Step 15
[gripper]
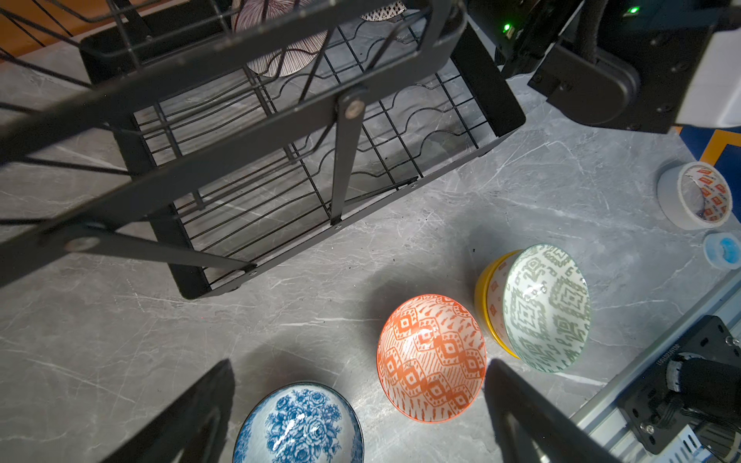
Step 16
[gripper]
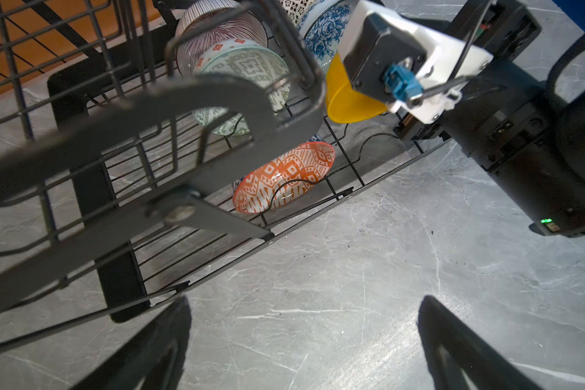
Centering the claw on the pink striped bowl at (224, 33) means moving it 79 mm to the left and 101 mm up.
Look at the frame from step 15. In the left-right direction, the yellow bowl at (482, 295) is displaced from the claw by 135 mm to the right.
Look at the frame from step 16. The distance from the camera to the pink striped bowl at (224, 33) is 237 mm.
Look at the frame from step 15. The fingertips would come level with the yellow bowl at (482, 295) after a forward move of 159 mm.
